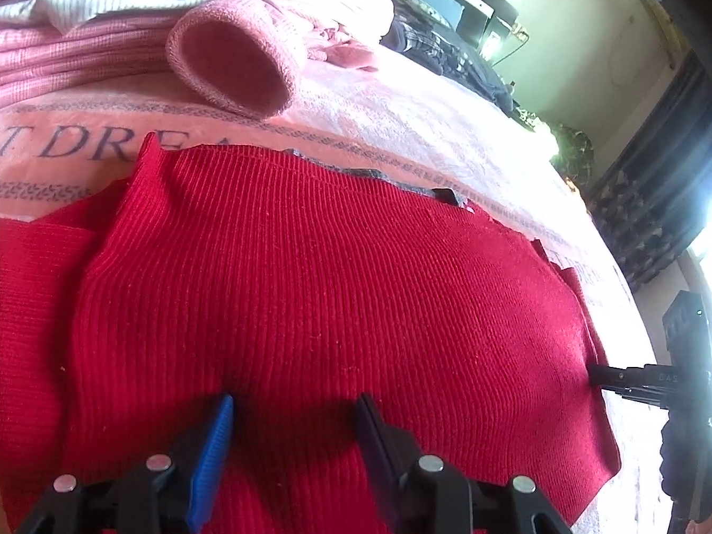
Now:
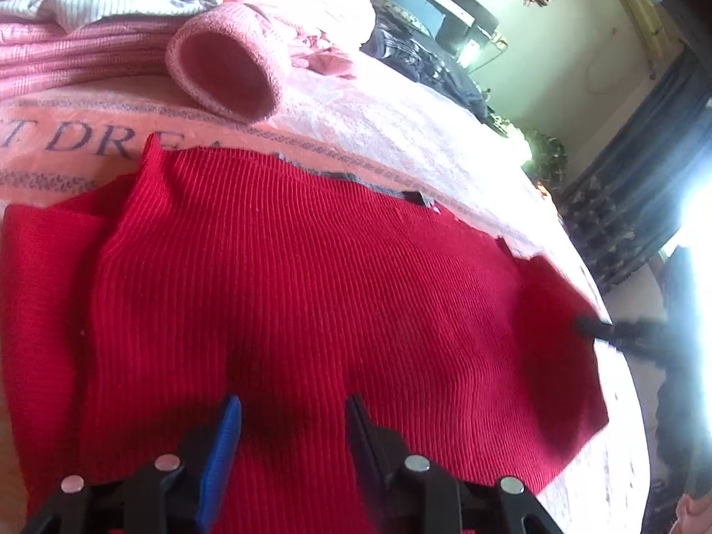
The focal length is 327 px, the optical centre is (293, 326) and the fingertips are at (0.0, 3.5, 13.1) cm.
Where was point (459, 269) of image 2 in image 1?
[496, 277]
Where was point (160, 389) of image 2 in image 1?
[147, 425]
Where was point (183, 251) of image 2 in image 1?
[177, 263]
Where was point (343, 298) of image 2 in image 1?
[365, 315]
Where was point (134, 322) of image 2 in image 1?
[122, 346]
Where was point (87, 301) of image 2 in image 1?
[71, 323]
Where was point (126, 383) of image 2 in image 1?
[111, 421]
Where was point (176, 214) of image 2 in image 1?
[174, 220]
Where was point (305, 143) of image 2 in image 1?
[325, 139]
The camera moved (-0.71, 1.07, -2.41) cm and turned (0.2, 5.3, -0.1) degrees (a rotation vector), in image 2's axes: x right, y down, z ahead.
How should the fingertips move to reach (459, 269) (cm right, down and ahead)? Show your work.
Match in image 1: (496, 277)
Lens distortion: too large to triangulate
Depth by eye ≈ 24.0 cm
Right of the camera ≈ 13.5 cm
Down from the camera ≈ -4.6 cm
Offset = (right, down, depth) − fingertips = (13.5, -4.6, 24.0) − (0.0, 3.5, 13.1) = (13.5, -8.1, 10.9) cm
Between the fingers? no
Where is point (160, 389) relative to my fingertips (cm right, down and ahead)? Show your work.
Match in image 1: (147, 425)
Lens distortion: too large to triangulate
Depth by eye ≈ 12.2 cm
Right of the camera ≈ -5.3 cm
Down from the camera ≈ 2.5 cm
Offset = (right, down, depth) − fingertips = (-5.3, 2.5, 12.2) − (0.0, 3.5, 13.1) = (-5.3, -1.0, -0.9) cm
Between the fingers? no
